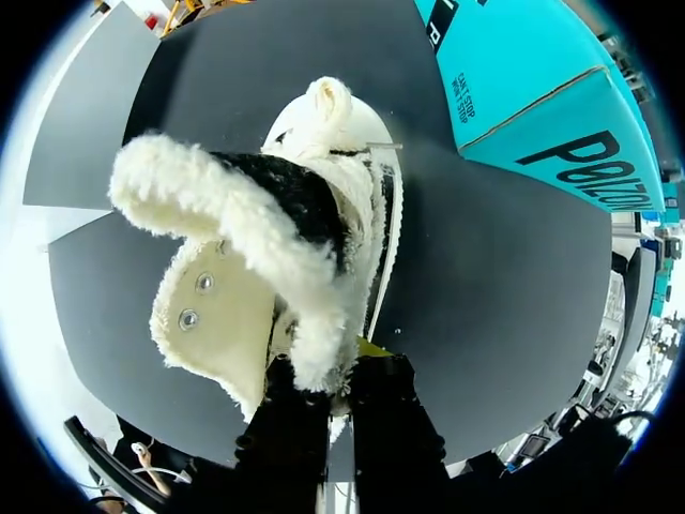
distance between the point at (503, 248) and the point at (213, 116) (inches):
12
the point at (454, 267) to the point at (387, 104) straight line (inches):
6
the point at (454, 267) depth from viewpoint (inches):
7
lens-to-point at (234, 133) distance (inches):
6
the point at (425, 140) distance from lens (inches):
6
